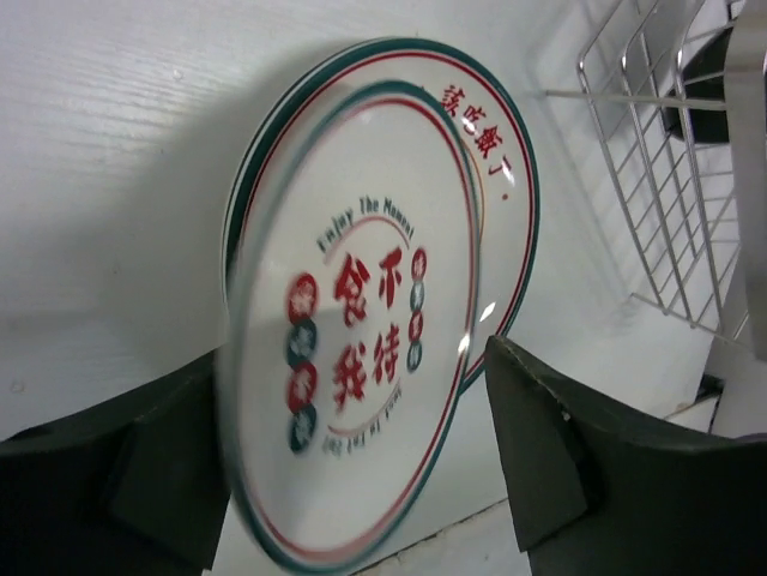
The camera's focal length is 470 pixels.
Pushing it toward the image centre, which direction does the rack @ column 680, row 189 go: left or right?
left
Panning which way, right or left, would bring the rack @ column 680, row 189 through the centre of the view before it exits?
right
